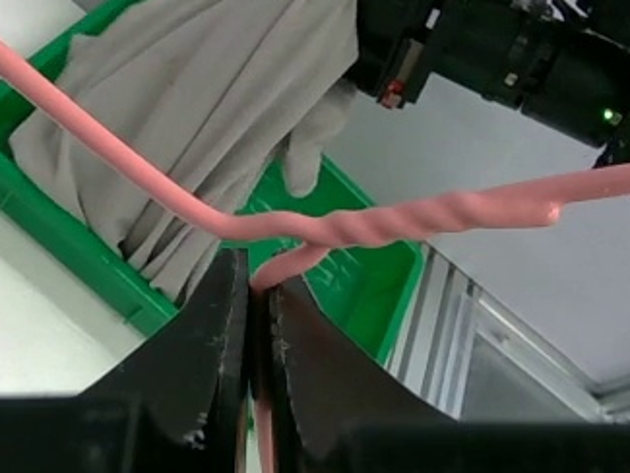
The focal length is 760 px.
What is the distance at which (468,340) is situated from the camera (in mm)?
812

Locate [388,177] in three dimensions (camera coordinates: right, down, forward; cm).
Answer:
(7.4, -6.1, 78.3)

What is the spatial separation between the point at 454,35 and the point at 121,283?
279 mm

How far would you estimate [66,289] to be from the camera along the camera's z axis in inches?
21.71

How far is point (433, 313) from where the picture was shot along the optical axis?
0.799m

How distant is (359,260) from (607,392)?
0.366m

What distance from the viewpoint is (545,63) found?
41.4 cm

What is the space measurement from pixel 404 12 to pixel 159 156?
0.619ft

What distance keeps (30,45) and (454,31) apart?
38.3 centimetres

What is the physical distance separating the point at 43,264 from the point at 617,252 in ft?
1.801

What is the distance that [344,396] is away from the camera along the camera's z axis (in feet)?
0.271

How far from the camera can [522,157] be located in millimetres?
720

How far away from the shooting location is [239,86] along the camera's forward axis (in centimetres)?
46.9

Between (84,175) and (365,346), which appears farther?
(365,346)

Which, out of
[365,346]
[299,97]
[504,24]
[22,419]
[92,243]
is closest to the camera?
[22,419]

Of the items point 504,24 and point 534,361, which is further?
point 534,361

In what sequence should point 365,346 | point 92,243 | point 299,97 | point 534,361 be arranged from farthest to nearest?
point 534,361 > point 365,346 > point 92,243 > point 299,97

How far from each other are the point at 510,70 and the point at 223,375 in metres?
0.371

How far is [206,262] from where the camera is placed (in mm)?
539

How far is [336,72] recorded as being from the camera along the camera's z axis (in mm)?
453

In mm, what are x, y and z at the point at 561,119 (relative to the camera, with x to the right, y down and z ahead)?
(137, -66, 432)

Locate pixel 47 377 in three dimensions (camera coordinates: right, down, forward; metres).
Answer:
(-0.184, 0.097, 0.516)
